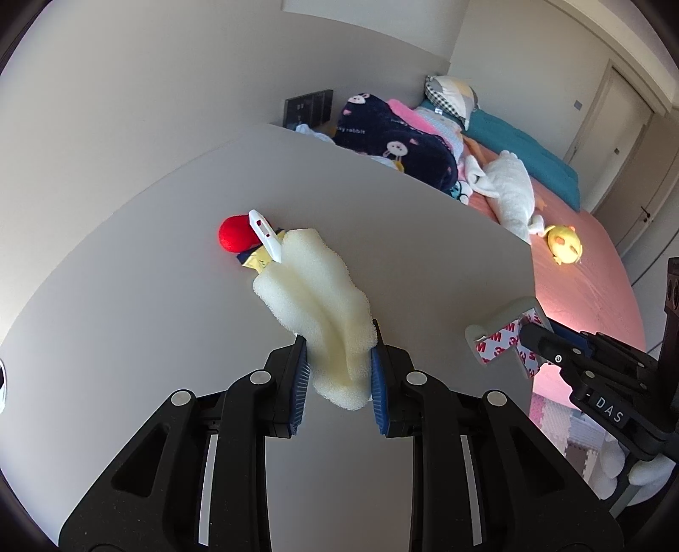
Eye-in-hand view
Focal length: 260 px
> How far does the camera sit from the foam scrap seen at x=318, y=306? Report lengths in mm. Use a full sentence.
Seen from the camera, the foam scrap seen at x=318, y=306 lies at a depth of 105 millimetres.
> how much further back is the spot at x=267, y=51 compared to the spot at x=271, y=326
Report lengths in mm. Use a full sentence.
Compared with the spot at x=271, y=326, the spot at x=267, y=51 is farther from the lens by 102 millimetres.
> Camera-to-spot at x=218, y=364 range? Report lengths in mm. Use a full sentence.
From where the picture was taken, the spot at x=218, y=364 is about 160 millimetres away.
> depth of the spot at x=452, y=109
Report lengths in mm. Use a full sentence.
Along the camera's viewing axis, the spot at x=452, y=109 is 1332 millimetres out.
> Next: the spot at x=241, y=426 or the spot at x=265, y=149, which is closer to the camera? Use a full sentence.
In the depth comparison of the spot at x=241, y=426 and the spot at x=265, y=149, the closer one is the spot at x=241, y=426.
